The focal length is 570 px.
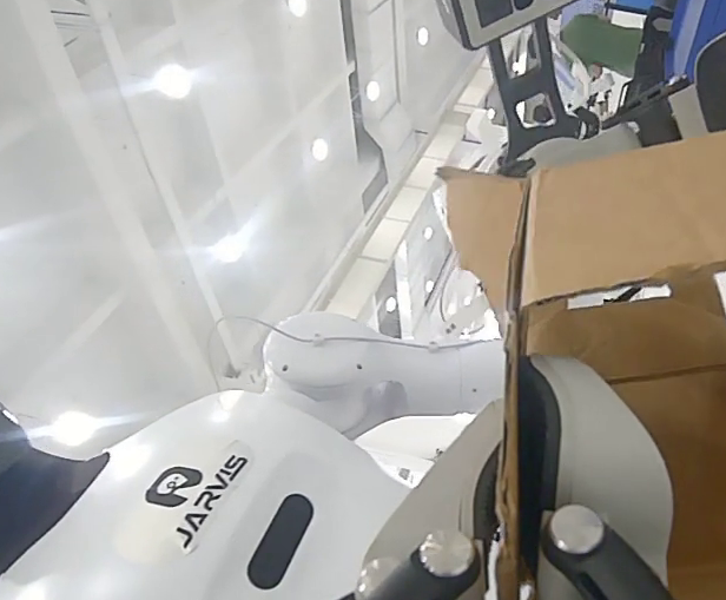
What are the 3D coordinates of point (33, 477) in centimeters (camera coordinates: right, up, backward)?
(-24.5, -13.4, -46.4)

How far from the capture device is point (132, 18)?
161.03 inches

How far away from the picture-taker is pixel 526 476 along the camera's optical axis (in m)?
0.106

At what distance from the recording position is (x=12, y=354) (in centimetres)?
370.4

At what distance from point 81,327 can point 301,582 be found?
404.2cm

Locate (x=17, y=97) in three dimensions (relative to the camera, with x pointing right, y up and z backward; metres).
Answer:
(-1.810, 1.074, -3.590)

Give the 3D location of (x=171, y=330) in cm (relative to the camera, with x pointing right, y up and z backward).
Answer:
(-133.9, -22.9, -454.1)

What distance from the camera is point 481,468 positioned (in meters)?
0.103

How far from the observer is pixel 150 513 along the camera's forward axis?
37.5 centimetres

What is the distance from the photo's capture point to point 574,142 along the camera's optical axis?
9.75 inches

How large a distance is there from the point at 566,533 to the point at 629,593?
0.52 inches

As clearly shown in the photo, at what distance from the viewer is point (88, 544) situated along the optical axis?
37.8 cm

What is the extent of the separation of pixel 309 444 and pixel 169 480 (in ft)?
0.324

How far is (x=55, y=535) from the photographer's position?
15.84 inches

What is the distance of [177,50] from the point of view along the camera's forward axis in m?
4.364

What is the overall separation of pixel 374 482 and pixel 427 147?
7085mm

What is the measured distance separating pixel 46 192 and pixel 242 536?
388.7cm
